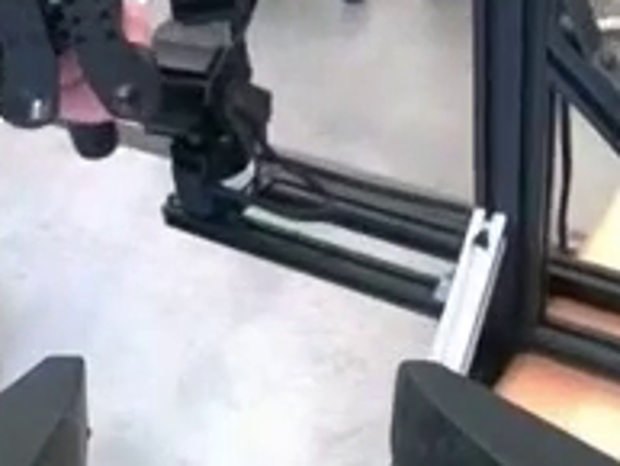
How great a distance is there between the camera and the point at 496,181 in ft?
2.021

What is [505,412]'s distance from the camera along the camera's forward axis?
0.305ft

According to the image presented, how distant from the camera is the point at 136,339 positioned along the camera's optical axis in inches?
74.61

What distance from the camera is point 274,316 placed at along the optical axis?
1.903 m

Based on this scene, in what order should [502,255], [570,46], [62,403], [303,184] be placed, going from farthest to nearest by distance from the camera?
1. [303,184]
2. [502,255]
3. [570,46]
4. [62,403]

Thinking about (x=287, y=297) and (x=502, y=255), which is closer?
(x=502, y=255)

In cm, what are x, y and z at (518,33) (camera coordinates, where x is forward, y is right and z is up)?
(55.0, 10.3, 10.1)

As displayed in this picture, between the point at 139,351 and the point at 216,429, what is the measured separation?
0.241 meters

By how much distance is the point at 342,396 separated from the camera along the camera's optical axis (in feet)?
5.744

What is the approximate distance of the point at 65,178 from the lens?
7.578ft

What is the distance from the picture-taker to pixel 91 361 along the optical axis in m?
1.864

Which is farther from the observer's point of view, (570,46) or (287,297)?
(287,297)

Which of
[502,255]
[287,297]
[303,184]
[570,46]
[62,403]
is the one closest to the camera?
[62,403]

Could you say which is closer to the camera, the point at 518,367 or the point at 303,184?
the point at 518,367

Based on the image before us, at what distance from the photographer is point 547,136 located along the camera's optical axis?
58.7cm

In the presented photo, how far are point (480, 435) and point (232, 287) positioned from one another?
6.213ft

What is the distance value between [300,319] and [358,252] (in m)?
1.132

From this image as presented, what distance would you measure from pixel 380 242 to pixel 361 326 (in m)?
1.098

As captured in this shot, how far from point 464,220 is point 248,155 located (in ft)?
0.533

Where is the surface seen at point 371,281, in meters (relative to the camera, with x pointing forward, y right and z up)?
(0.741, 0.039, -0.033)

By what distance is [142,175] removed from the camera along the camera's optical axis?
89.51 inches

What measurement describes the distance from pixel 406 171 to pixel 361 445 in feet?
2.321

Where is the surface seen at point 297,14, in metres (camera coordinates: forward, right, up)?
(2.747, -0.042, 0.570)
